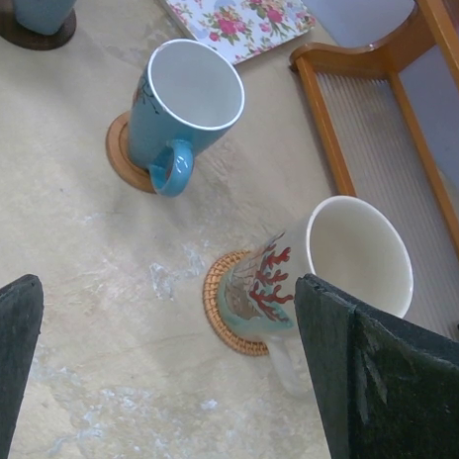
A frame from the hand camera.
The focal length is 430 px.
If the tan coaster located at (135, 174) were slid sideways to the nearer side edge of the photo, which edge would it reach, right or left?
Answer: left
Going by the picture, should the tan coaster located at (135, 174) be shifted left or right to make it less off-centre?
Answer: right
